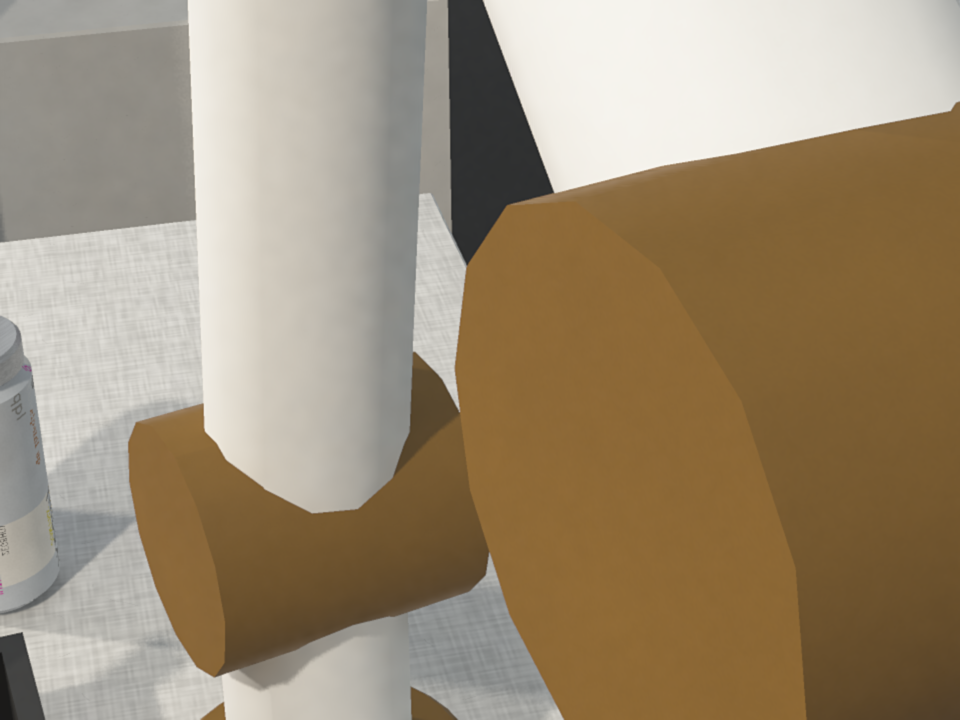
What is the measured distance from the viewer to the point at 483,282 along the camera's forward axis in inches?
12.65

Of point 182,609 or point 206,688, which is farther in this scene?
point 206,688

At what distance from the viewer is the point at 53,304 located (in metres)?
1.24

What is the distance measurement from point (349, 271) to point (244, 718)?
218mm

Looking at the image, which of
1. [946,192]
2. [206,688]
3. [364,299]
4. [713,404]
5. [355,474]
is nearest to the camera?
[713,404]

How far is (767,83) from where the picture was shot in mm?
312

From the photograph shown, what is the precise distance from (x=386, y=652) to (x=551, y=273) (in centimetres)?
51.0

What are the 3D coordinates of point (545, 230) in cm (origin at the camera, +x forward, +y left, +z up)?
(29.7, -0.9, 1.9)

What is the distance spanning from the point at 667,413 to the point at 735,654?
0.03 metres

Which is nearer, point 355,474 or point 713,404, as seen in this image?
point 713,404

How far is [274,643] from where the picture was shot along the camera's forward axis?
747 millimetres

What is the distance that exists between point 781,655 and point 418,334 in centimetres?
94.7

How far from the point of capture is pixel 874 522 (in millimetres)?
264

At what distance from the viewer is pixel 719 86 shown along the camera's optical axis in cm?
31.4

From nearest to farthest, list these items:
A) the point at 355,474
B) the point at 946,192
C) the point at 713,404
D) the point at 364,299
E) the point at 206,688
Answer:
the point at 713,404 < the point at 946,192 < the point at 364,299 < the point at 355,474 < the point at 206,688

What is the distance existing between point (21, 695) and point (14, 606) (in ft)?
0.53

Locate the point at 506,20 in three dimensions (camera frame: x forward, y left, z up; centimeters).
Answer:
(35.6, -0.5, 5.8)

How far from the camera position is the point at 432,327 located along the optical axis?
3.992 feet

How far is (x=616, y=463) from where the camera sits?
0.30 meters

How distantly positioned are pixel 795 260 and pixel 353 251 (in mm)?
403

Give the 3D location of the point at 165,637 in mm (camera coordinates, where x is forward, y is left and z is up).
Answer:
(979, 148, -131)

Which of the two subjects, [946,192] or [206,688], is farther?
[206,688]

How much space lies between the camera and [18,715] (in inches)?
32.36
